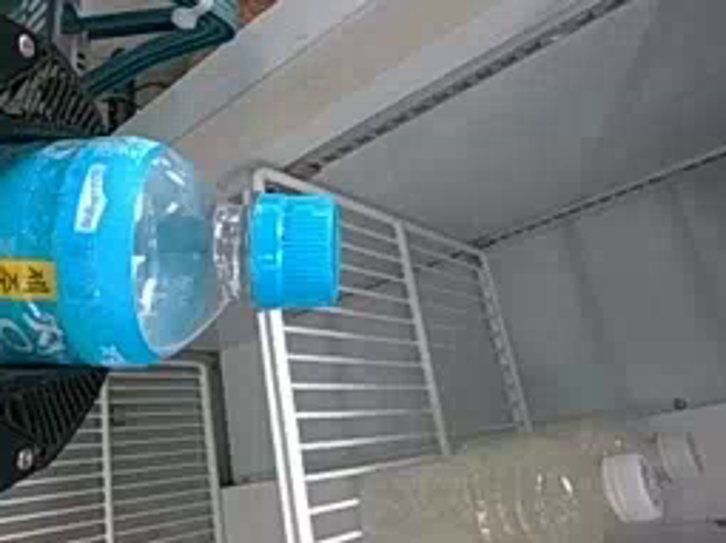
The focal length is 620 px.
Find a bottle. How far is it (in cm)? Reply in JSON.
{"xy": [58, 254], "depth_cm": 14.5}
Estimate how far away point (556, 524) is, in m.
0.30
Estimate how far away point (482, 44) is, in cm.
32.0
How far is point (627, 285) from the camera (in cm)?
56.0
